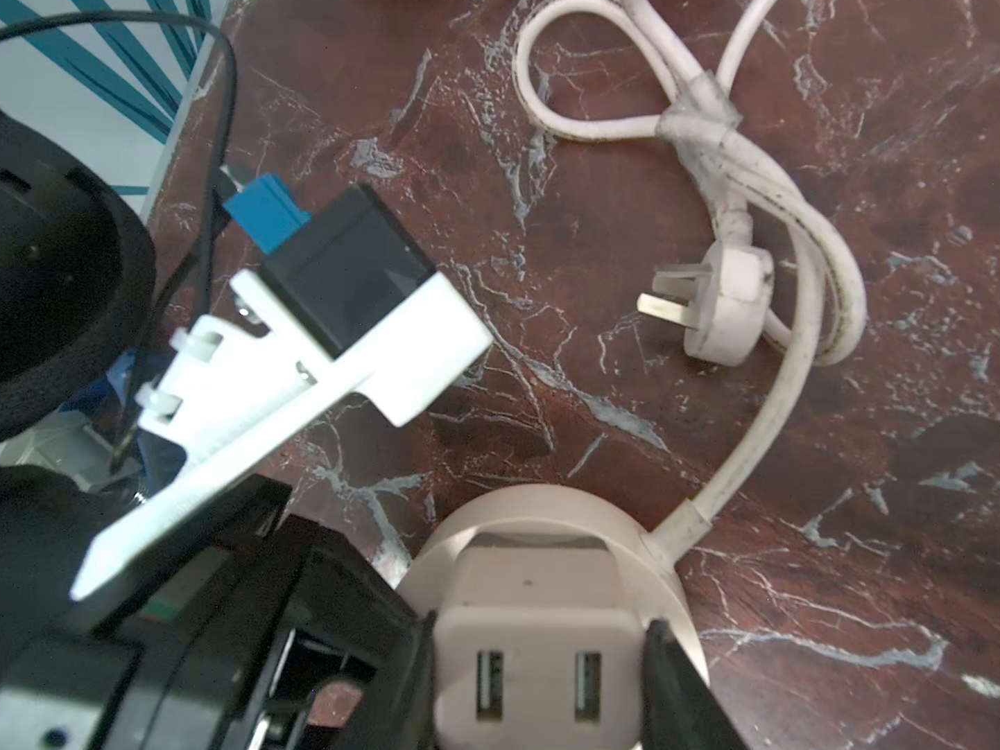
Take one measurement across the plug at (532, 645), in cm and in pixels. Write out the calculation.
Real span ≈ 3.8 cm
Edges: (435, 645), (642, 645)
Apparent span = 642 - 435 = 207 px
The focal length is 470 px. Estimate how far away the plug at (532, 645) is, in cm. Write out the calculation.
Depth = focal length × real span / apparent span = 470 × 3.8 / 207 = 8.6 cm
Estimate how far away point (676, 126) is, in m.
0.175
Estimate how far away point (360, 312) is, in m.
0.102
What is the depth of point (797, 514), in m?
0.159
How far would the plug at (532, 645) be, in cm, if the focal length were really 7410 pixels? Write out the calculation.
Depth = focal length × real span / apparent span = 7410 × 3.8 / 207 = 136.0 cm
